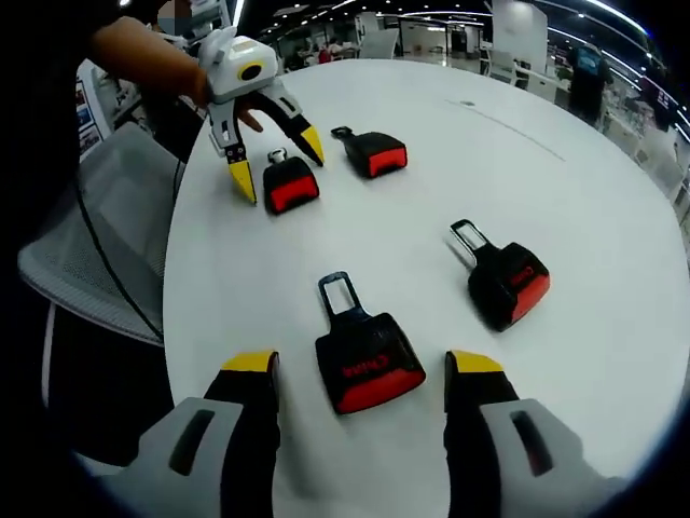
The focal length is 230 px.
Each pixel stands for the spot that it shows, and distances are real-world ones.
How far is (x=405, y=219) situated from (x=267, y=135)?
1.133 ft

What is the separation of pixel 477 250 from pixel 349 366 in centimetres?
12.2

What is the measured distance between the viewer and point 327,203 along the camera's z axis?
8.89 inches

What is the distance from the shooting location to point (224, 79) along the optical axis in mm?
148

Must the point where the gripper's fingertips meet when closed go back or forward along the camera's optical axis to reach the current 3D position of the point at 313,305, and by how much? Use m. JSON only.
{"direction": "forward", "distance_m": 0.035}

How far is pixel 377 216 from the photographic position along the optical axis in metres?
0.206

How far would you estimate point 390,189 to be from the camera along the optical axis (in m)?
0.228

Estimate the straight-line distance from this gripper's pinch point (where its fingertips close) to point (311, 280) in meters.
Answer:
0.074

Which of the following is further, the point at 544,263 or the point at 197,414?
the point at 544,263

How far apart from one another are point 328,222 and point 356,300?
8.6cm

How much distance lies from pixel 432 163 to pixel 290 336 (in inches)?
9.55

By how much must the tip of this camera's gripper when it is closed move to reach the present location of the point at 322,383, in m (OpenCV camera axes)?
(-0.022, 0.018, 0.000)

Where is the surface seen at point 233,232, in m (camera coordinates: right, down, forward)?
(-0.127, -0.024, 0.220)

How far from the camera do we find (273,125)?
0.414 m

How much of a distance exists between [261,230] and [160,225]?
265 mm

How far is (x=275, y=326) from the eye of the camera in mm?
153

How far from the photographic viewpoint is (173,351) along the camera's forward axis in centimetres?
14.3

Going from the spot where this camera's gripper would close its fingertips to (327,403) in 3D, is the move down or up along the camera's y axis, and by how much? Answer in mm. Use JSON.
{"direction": "down", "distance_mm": 28}

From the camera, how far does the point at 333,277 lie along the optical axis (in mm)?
167

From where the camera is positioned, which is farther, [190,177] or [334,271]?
[190,177]

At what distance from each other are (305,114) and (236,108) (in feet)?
0.824

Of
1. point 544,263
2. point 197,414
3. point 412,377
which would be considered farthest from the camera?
point 544,263

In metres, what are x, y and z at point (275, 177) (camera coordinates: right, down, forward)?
(-0.077, -0.078, 0.211)

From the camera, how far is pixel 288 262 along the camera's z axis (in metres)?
0.187

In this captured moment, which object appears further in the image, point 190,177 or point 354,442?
point 190,177

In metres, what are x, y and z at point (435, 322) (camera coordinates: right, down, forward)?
(0.055, 0.045, 0.141)

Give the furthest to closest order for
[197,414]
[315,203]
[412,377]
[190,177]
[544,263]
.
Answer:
[190,177], [315,203], [544,263], [412,377], [197,414]
